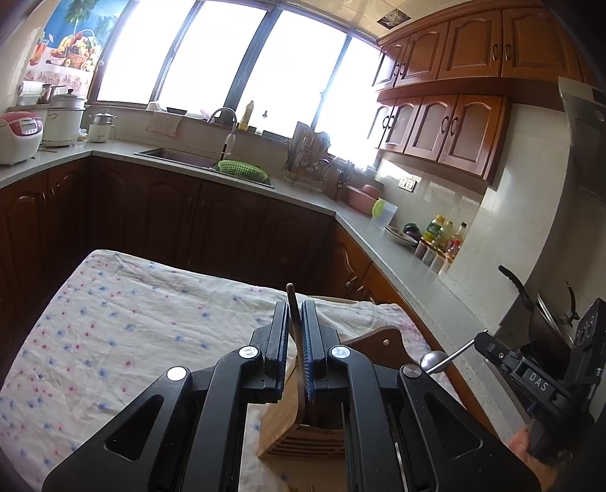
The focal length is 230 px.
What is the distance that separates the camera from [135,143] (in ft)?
4.080

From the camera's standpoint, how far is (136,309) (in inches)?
11.85

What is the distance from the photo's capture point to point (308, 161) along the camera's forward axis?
1.417 metres

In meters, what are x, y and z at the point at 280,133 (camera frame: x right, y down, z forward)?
(-0.082, -0.886, 1.640)

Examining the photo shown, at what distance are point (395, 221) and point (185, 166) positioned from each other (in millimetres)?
1359

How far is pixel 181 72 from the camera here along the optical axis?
128.6cm

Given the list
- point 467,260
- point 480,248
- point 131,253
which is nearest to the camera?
point 480,248

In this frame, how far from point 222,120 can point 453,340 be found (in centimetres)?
170.2

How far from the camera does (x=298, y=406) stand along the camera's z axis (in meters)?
0.138

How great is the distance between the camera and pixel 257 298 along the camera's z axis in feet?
1.441

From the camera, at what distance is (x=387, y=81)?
3.894 feet

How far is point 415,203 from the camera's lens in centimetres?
137.0

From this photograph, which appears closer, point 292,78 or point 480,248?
point 480,248

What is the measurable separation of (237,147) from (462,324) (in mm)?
1565

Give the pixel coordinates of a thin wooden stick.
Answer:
(292,302)

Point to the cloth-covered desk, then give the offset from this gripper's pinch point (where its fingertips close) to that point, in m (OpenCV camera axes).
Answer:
(113, 322), offset (-0.262, 0.074, 0.127)

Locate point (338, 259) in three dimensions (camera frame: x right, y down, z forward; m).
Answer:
(0.218, 0.049, 1.082)

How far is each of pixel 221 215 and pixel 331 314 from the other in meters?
0.847

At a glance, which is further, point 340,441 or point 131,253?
point 131,253

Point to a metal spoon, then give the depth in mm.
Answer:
[439, 359], 198 mm

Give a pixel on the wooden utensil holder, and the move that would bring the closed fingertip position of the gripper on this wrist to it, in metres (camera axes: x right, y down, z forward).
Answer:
(287, 423), offset (-0.003, 0.099, 0.011)
